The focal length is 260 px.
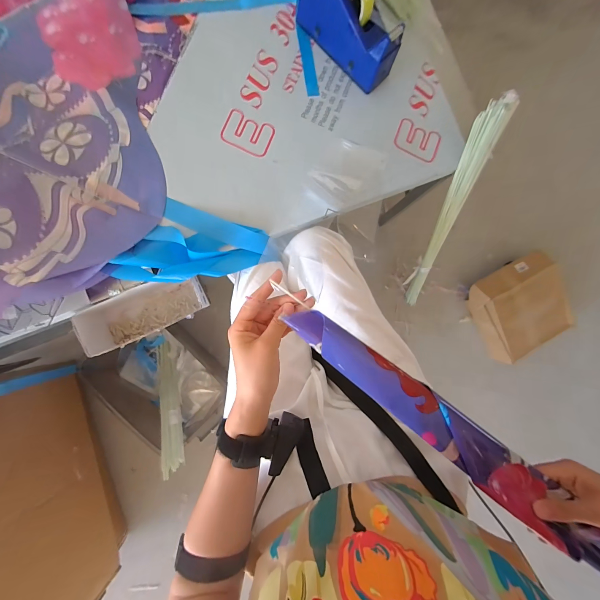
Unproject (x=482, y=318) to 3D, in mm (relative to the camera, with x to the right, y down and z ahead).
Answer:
(697, 72, 1009)

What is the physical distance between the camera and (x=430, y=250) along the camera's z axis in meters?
0.801

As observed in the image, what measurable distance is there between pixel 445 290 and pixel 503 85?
133.9cm

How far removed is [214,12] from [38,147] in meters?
0.424

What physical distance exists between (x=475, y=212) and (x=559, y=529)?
113.7 cm

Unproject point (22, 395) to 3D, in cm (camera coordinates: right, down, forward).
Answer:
(-65.8, 22.7, 62.8)

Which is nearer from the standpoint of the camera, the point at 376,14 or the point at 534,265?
the point at 376,14

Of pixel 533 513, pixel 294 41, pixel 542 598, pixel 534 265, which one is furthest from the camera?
pixel 534 265

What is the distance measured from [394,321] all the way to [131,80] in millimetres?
986

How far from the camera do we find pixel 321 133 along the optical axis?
20.93 inches

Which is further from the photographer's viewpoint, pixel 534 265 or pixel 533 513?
pixel 534 265

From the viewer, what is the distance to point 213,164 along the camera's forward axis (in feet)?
1.660

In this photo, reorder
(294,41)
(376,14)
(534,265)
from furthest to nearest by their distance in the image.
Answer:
(534,265), (294,41), (376,14)

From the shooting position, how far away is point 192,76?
1.676 ft

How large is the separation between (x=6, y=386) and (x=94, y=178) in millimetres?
527

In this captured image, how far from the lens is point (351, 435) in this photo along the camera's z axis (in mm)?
348

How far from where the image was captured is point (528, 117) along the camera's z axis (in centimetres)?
146.1

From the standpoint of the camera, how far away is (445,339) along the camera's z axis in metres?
1.027

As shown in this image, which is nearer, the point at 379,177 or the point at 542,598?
the point at 542,598

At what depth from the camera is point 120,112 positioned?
488 millimetres

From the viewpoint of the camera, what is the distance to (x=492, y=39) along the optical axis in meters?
1.404

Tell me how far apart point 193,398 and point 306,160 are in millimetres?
828

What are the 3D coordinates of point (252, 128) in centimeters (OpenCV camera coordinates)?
(-9.3, -33.6, 51.8)
